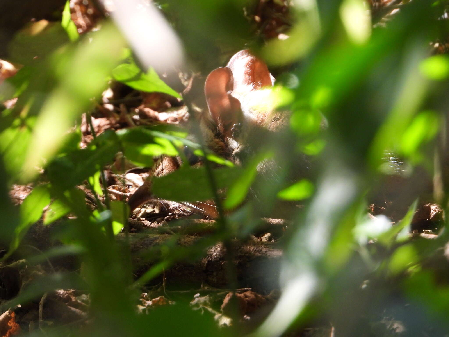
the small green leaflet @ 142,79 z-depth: 47 cm.
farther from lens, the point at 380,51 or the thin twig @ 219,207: The thin twig @ 219,207.
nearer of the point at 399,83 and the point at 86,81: The point at 399,83.
